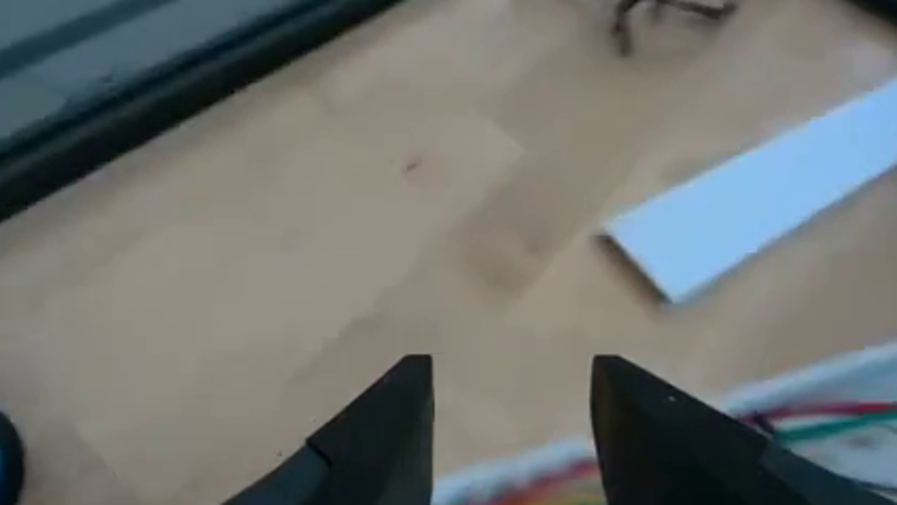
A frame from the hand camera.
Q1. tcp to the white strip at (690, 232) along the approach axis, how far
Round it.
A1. 23 cm.

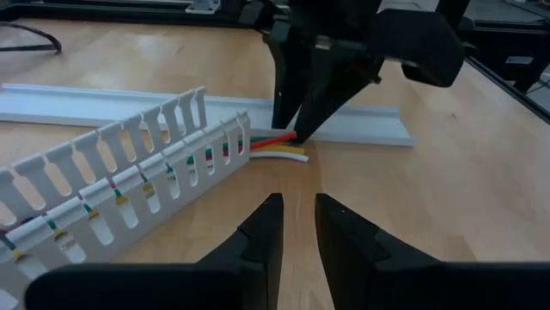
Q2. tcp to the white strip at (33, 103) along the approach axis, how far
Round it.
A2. 17 cm.

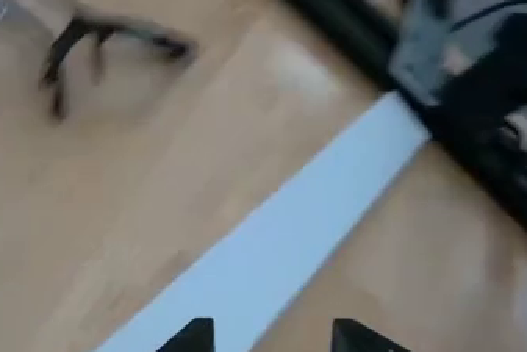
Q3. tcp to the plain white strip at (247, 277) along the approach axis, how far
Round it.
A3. 15 cm.

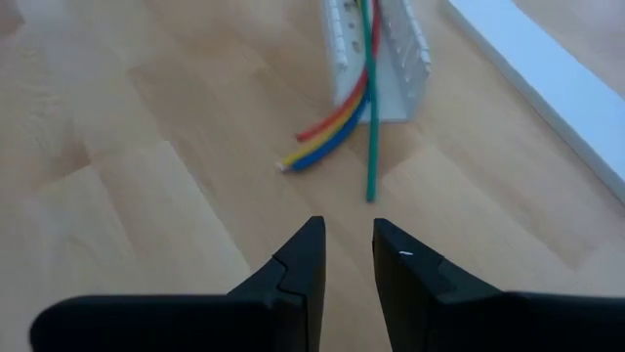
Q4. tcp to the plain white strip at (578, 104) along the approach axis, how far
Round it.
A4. 13 cm.

